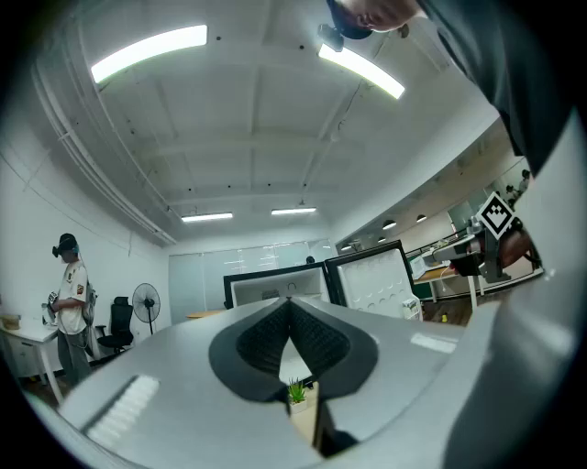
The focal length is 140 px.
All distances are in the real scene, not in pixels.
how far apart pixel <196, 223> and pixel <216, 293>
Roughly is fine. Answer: 2.45 m.
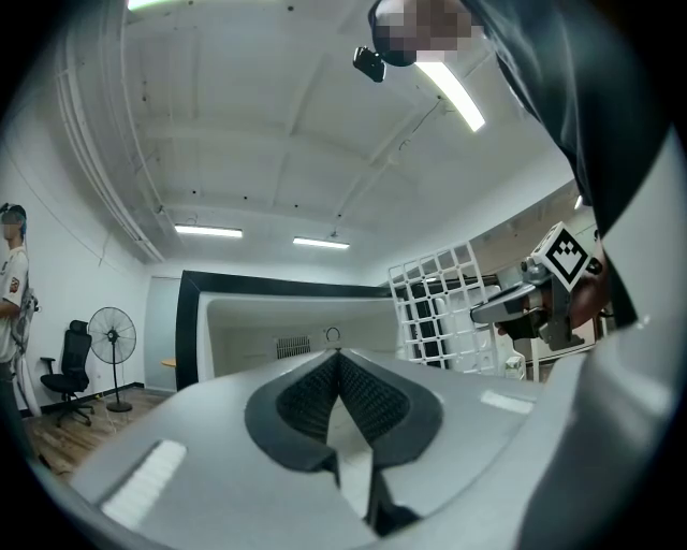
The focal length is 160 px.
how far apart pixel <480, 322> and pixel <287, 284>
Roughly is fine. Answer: 0.28 m.
